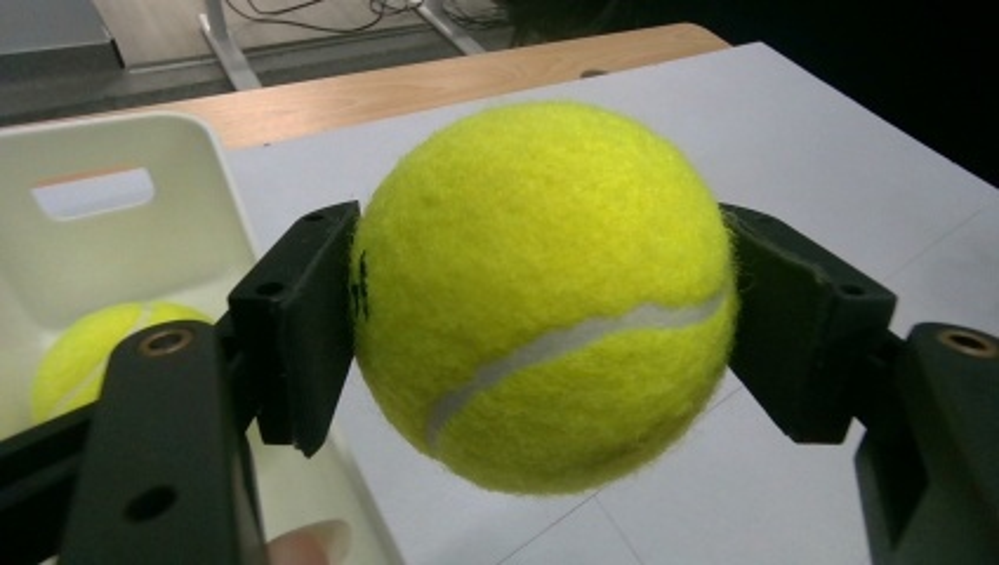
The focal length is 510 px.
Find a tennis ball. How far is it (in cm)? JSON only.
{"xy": [543, 276], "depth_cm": 5.8}
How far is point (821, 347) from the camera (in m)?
0.075
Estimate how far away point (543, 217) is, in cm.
6.0
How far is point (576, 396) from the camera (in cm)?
6.0
